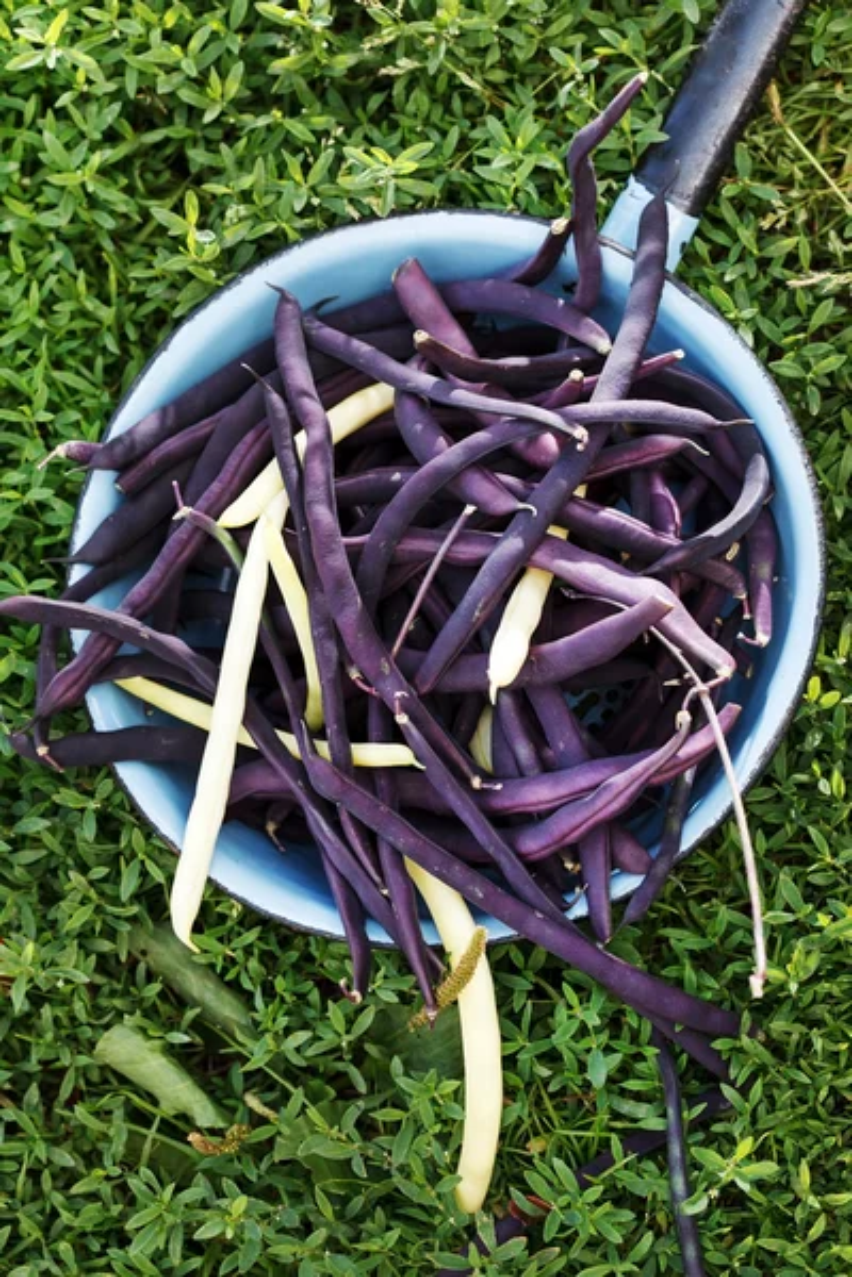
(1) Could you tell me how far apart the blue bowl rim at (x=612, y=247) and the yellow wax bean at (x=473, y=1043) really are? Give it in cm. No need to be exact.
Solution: Best guess: 23 cm.
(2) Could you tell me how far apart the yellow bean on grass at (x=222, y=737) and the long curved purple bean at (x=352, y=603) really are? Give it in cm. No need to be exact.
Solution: Best guess: 5 cm.
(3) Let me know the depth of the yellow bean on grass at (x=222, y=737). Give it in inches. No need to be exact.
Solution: Its depth is about 26 in.
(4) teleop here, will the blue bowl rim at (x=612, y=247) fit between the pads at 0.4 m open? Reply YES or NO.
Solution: YES
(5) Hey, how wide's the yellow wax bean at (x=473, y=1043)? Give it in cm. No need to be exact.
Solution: Approximately 1 cm.
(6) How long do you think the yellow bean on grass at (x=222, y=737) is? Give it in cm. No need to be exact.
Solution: 12 cm, roughly.
